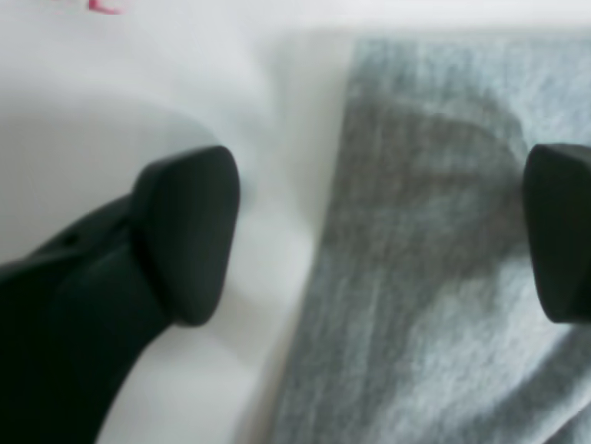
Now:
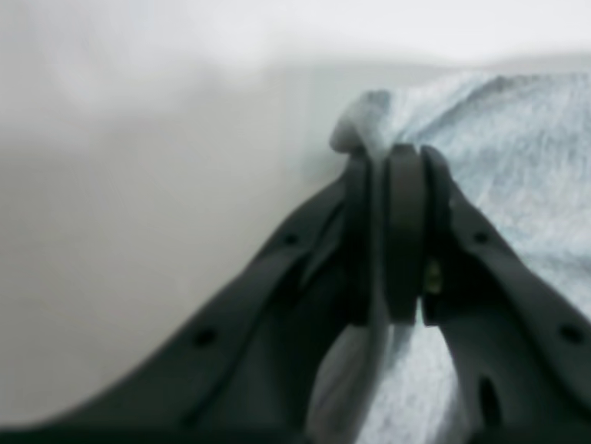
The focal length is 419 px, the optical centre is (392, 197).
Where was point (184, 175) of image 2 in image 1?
[306, 124]
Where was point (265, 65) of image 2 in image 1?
[377, 19]
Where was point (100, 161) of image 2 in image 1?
[231, 109]
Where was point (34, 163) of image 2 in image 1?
[174, 109]
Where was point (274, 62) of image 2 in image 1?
[386, 17]
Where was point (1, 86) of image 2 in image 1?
[142, 37]
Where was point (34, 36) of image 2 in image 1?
out of view
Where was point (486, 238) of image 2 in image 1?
on the gripper
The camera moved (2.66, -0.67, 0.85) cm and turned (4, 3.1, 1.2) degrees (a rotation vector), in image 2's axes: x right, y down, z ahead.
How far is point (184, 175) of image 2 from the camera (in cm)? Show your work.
Same point in image 1: (306, 124)
Lens distortion: small
With the camera's turn undone = (306, 124) rotated by (-4, -3.1, -1.2) degrees = (282, 155)
Disparity in x = 282 - 184 = 98 px
Pixels from centre = 282 - 392 = -110 px
Depth = (focal length * move right - pixels from centre * move ahead) / disparity = (419 * 2.66 - (-110) * 0.85) / 98 = (1114.54 - (-93.5)) / 98 = 1208.04 / 98 = 12.3 cm
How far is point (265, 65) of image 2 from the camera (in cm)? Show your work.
Same point in image 1: (377, 19)
Lens distortion: small
With the camera's turn undone = (377, 19) rotated by (-4, -3.1, -1.2) degrees = (352, 53)
Disparity in x = 352 - 265 = 87 px
Pixels from centre = 352 - 392 = -40 px
Depth = (focal length * move right - pixels from centre * move ahead) / disparity = (419 * 2.66 - (-40) * 0.85) / 87 = (1114.54 - (-34)) / 87 = 1148.54 / 87 = 13.2 cm
